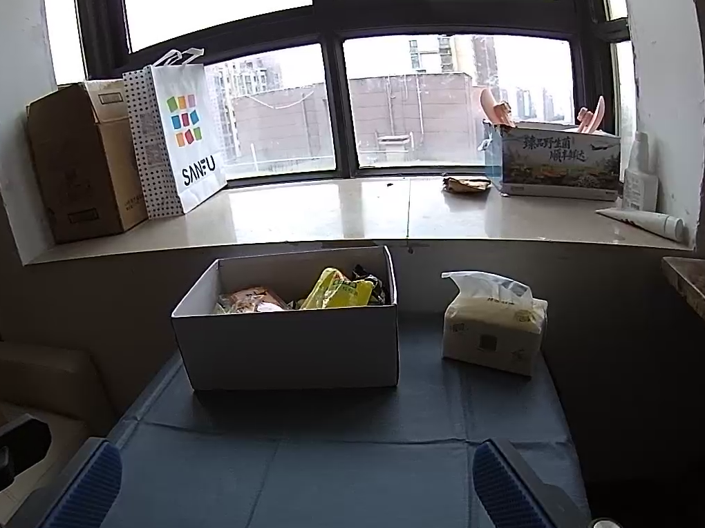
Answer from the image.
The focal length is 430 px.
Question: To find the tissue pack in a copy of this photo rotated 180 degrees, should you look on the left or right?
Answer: left

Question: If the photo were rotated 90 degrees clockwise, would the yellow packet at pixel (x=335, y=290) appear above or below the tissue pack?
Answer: above

